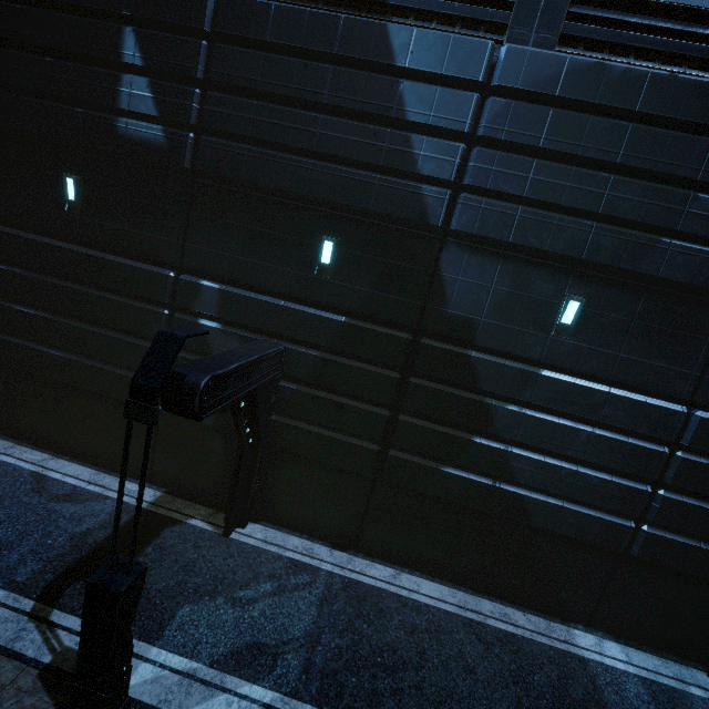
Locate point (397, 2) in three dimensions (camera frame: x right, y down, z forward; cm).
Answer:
(89, -736, 742)

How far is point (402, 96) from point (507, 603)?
12.0 meters

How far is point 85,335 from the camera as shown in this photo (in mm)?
9227

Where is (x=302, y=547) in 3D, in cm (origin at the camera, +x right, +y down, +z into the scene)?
(-132, 494, 905)

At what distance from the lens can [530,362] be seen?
8.17 m

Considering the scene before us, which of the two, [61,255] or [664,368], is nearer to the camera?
[664,368]

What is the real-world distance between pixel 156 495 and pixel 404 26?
12434 millimetres

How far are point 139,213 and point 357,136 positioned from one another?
5602 mm

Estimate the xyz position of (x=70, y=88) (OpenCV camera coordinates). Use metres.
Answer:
(-6.61, -6.19, 8.24)

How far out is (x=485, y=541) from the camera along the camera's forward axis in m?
8.80

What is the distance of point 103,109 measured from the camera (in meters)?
8.28

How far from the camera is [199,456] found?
9.57 meters

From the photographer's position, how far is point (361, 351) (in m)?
8.26

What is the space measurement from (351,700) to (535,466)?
18.8 ft

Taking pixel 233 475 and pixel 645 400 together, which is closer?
pixel 645 400

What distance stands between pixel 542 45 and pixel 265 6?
575 centimetres

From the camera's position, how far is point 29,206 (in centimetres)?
910

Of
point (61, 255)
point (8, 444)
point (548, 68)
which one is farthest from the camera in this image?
point (8, 444)

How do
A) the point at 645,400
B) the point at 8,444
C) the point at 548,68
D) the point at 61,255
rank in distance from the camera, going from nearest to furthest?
1. the point at 548,68
2. the point at 645,400
3. the point at 61,255
4. the point at 8,444

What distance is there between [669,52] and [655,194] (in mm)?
2775

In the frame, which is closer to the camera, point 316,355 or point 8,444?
point 316,355

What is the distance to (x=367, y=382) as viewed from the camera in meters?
8.36

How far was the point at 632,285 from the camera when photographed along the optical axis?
7430 mm
